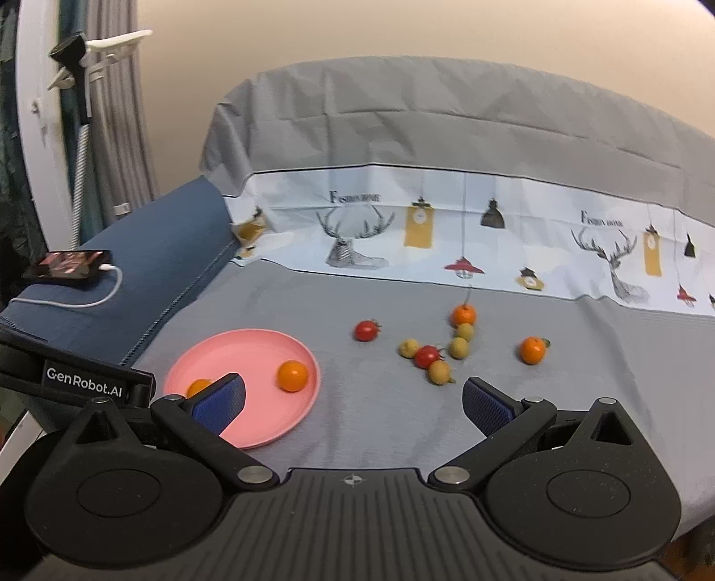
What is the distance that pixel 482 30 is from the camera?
577 mm

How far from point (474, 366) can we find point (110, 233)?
61.8cm

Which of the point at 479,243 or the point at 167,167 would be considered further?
the point at 167,167

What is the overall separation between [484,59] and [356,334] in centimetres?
72.1

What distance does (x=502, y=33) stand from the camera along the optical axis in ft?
1.862

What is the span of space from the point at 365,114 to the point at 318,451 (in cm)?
65.1

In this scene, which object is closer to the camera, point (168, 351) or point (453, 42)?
point (168, 351)

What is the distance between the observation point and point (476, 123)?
0.629 m

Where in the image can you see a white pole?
(85, 147)

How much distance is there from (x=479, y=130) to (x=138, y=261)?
70.8 centimetres

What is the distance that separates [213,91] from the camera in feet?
2.624

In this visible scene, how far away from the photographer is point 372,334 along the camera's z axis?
0.477 m

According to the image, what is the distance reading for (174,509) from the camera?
0.140 feet

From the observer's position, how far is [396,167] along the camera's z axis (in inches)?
26.82

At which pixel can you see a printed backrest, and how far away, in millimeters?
(446, 233), 703 millimeters

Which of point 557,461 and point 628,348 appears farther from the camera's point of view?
point 628,348

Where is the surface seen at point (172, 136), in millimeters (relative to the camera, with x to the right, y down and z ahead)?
(-610, -542, 901)

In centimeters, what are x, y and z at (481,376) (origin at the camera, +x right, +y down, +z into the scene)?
(16.5, 10.1, 40.9)

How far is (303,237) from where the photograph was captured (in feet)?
2.452
